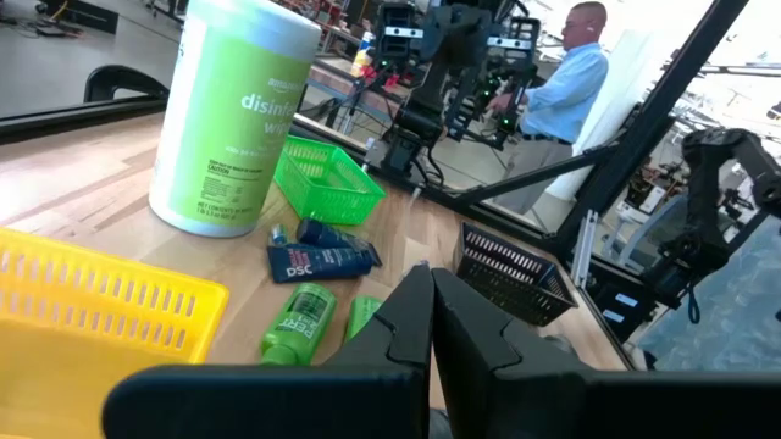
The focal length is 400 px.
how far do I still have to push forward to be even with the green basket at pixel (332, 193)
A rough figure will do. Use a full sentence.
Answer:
Counting only the direction the gripper points, the green basket at pixel (332, 193) is ahead of the jaw tips by 37cm.
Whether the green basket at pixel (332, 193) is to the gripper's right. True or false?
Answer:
false
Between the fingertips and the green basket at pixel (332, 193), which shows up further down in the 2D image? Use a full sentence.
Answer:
The fingertips are further down in the 2D image.
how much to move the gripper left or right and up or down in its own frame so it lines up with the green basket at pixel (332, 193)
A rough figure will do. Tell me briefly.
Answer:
Shift 9cm left and 8cm down.
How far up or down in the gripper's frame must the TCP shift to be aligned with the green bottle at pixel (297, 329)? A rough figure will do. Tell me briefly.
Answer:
The gripper should go 12cm down.
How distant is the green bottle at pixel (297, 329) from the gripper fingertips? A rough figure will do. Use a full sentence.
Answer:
Right now, the green bottle at pixel (297, 329) is 21cm from the gripper tips.
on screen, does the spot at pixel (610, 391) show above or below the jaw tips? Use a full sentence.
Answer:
The spot at pixel (610, 391) appears below the jaw tips in the 2D image.
